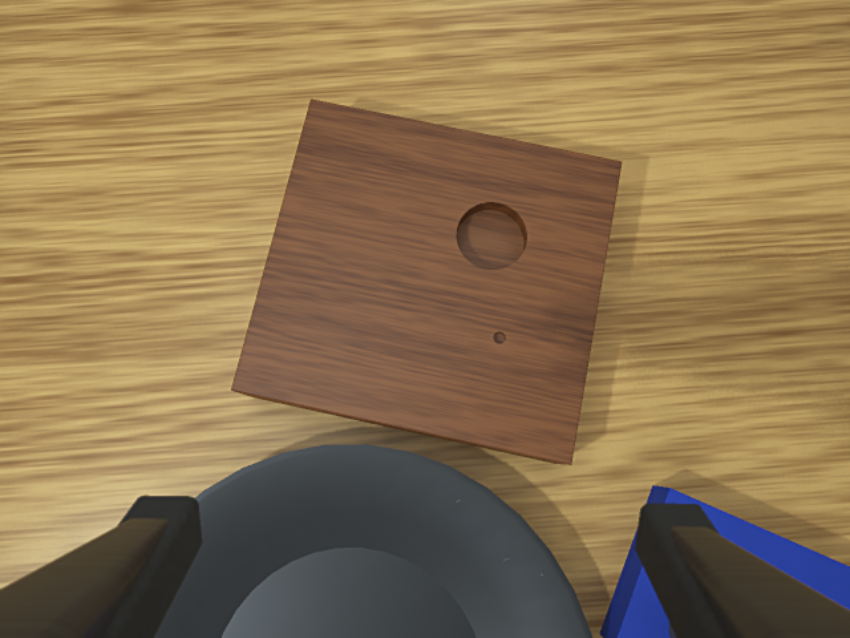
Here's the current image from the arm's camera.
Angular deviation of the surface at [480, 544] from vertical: 64 deg
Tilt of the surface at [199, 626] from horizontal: 22 deg
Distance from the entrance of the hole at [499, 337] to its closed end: 0.3 cm
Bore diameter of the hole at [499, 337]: 0.5 cm
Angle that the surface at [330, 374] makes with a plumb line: 90 deg
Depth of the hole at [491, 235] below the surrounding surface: 0.9 cm
